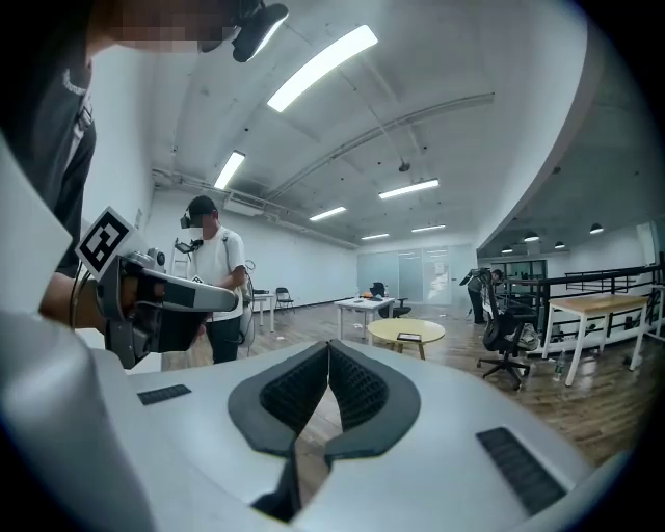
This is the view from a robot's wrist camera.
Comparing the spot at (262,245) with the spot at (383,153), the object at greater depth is the spot at (262,245).
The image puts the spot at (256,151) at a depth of 2.46 m.
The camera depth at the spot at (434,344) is 2.17 m.
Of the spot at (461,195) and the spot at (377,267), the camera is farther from the spot at (377,267).
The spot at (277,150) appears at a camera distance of 2.53 m.
